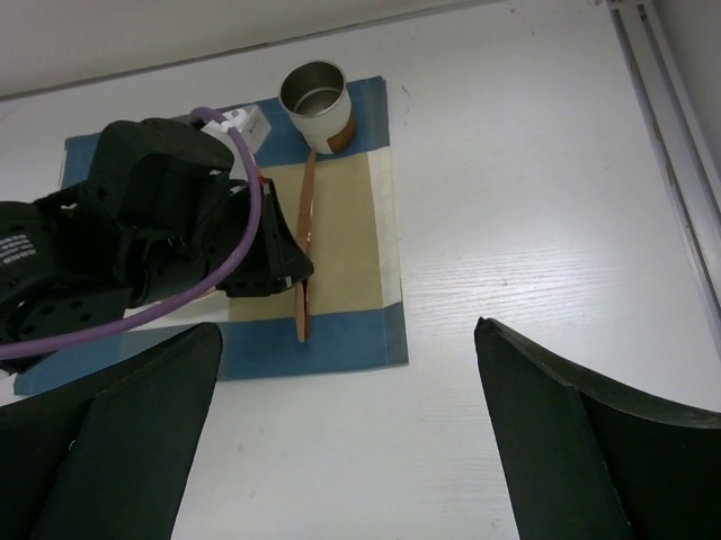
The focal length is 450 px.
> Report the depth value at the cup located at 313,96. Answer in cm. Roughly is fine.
53 cm
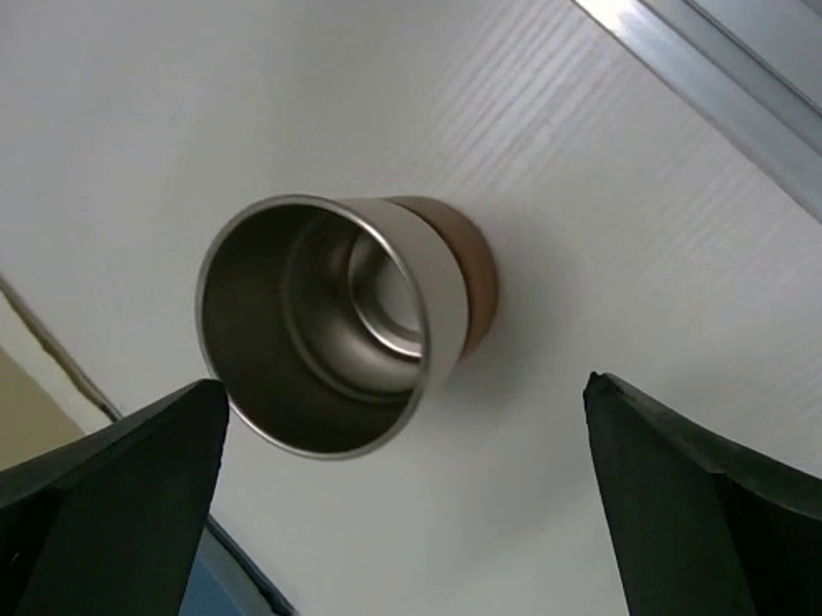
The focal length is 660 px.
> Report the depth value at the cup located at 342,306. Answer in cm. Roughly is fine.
26 cm
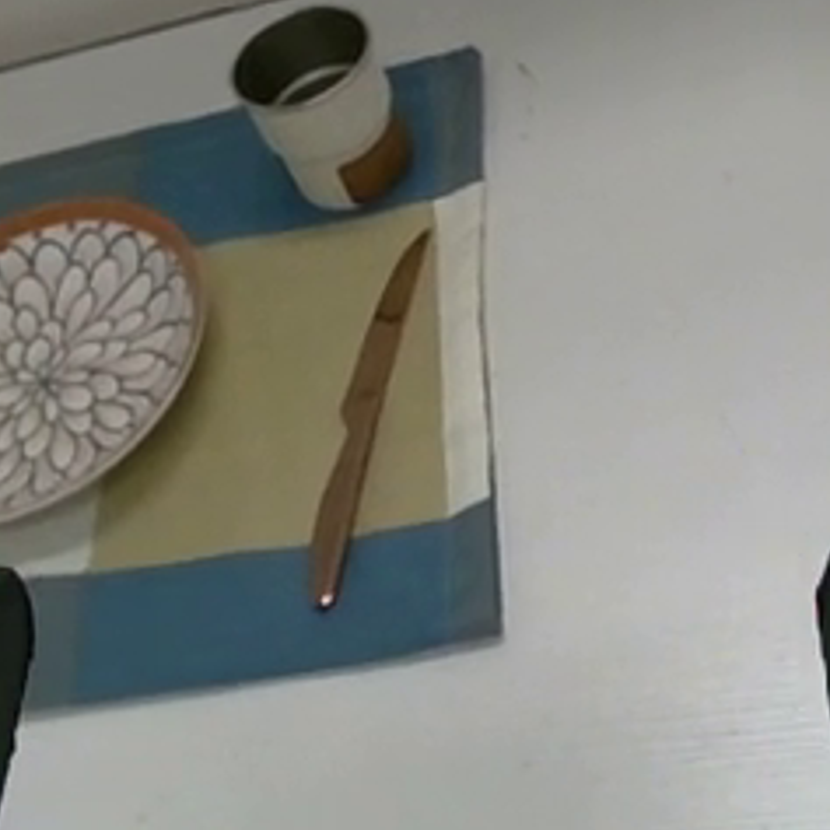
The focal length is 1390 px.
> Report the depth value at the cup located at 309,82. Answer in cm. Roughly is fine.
74 cm
